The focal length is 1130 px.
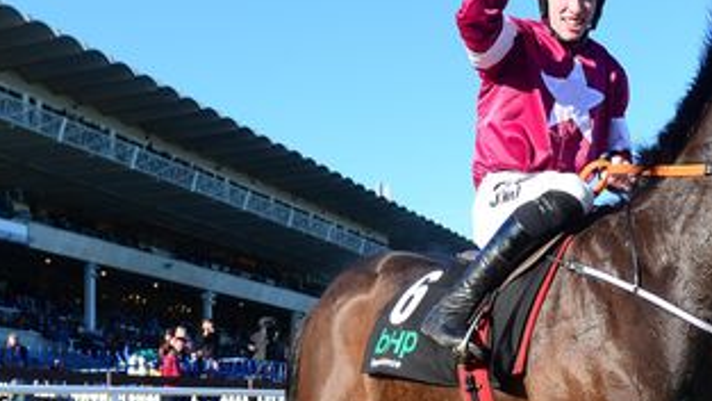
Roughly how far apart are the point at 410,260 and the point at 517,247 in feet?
4.50

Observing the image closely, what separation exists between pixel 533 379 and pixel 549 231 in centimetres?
54

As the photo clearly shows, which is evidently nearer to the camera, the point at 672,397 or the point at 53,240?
the point at 672,397

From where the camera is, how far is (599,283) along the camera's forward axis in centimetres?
367

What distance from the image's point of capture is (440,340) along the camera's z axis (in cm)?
394

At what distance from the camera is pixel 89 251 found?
45.7m

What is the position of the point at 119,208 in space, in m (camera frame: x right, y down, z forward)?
(-9.76, 0.42, 50.03)

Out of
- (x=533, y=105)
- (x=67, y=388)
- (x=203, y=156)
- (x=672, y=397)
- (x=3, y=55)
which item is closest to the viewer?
(x=672, y=397)

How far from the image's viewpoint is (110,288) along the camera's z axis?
176 ft

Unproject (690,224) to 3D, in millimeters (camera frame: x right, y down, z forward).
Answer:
(1094, 72, 3611)

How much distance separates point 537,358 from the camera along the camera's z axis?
3686mm

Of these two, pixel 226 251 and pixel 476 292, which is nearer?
pixel 476 292

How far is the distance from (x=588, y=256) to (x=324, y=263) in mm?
59280

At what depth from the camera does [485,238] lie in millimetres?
4313

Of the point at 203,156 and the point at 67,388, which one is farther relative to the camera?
the point at 203,156

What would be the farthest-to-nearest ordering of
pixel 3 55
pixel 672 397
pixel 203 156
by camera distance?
pixel 203 156, pixel 3 55, pixel 672 397

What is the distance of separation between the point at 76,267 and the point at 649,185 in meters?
48.5

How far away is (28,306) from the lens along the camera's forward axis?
45.1m

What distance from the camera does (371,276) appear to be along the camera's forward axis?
17.3 feet

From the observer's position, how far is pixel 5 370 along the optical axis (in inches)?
617

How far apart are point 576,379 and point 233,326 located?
57187mm

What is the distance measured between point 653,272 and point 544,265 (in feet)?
1.46

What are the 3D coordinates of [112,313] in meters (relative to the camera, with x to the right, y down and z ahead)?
(-10.62, 5.08, 52.40)
